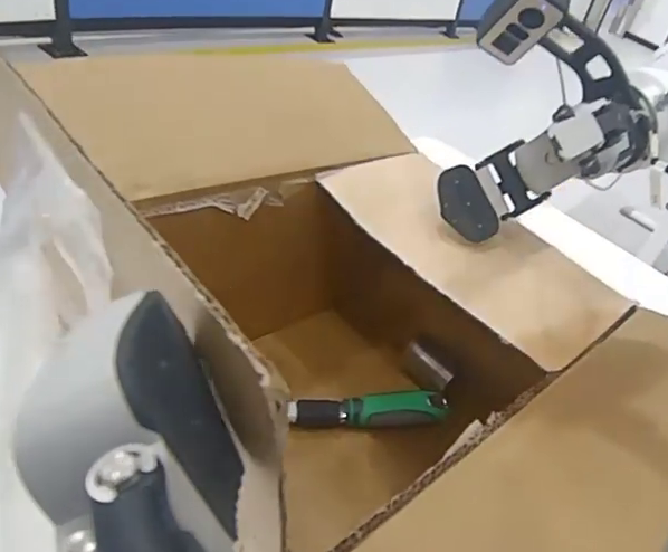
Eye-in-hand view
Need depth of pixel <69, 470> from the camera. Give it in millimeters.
The camera is 86 mm from pixel <69, 470>.
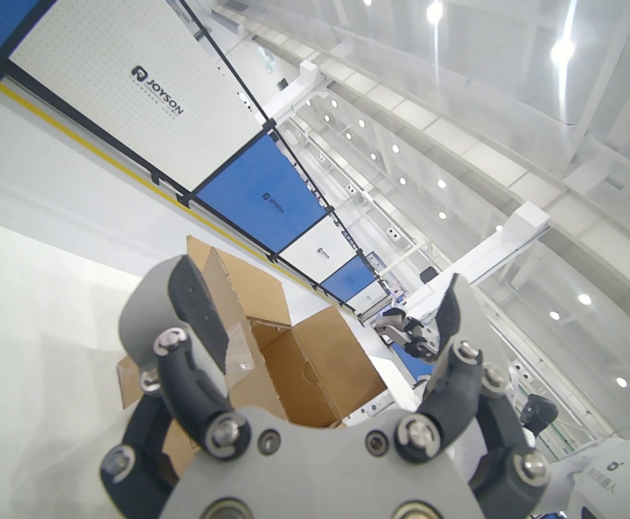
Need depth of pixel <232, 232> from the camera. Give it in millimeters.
The camera is 3069 mm from pixel <232, 232>.
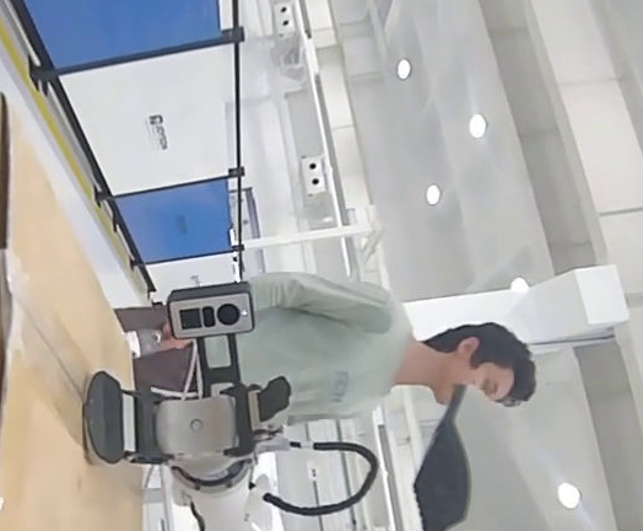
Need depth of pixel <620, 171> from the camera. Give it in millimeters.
The camera is 5591 mm from pixel <620, 171>.
